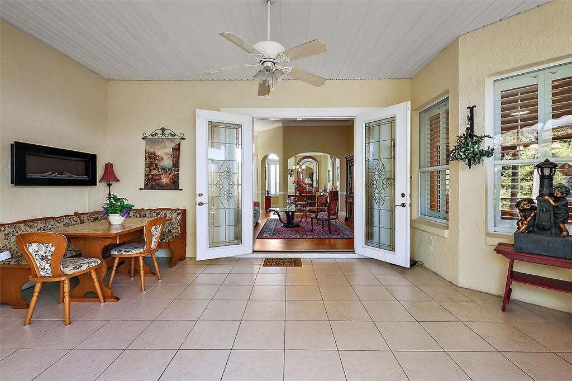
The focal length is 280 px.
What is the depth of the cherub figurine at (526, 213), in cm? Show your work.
Edges: (525, 198), (526, 232)
Real size ≈ 33.1 cm
Apparent size = √((526 - 525)² + (232 - 198)²) = 34 px
Depth = focal length · real size / apparent size = 280 · 33.1 / 34 = 272.6 cm
